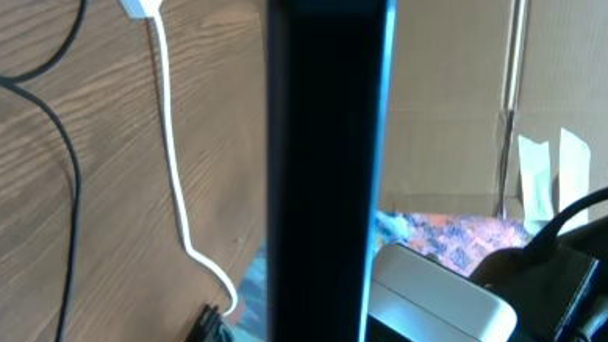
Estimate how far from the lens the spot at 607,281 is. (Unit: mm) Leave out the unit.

195

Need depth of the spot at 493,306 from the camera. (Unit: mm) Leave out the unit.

136

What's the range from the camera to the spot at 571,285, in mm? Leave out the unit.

194

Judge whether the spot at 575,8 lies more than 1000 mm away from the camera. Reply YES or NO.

NO

